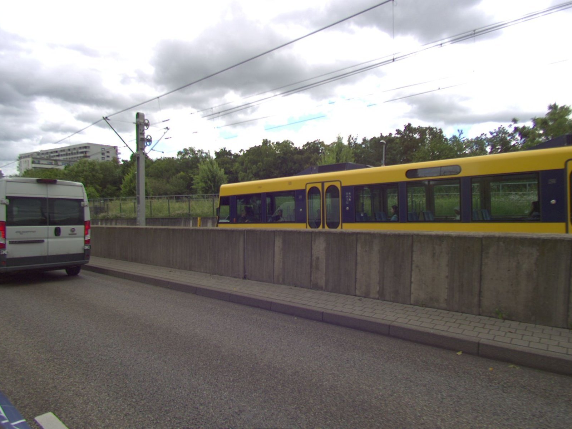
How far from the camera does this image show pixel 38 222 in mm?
7068

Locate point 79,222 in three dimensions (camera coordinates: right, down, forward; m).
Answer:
(-4.51, 0.17, 7.61)

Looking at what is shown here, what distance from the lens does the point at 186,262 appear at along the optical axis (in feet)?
28.9

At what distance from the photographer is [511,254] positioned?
4511mm

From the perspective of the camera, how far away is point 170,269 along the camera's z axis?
9173 mm

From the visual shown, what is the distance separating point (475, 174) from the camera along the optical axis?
31.0 feet

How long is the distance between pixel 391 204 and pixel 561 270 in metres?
7.69

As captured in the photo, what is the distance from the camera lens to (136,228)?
33.8 feet

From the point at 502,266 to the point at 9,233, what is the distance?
8.57 m

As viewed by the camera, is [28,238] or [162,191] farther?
[162,191]

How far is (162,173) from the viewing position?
69297mm

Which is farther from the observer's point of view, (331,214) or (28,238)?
(331,214)

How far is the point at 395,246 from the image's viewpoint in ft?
17.8

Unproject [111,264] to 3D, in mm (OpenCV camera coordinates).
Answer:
(-4065, 1125, 8140)

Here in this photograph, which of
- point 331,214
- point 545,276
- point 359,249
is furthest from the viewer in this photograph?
point 331,214

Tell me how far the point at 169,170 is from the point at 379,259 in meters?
68.3

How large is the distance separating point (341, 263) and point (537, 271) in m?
2.65

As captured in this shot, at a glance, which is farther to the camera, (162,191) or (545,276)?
(162,191)

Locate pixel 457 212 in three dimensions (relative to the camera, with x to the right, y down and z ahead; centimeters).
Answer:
(536, -7, 1135)

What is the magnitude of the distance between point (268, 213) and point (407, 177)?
20.9 feet

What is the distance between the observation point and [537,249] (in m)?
4.34

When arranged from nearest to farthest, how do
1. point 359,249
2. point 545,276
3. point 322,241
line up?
point 545,276 → point 359,249 → point 322,241

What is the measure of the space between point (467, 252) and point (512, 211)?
17.1 feet
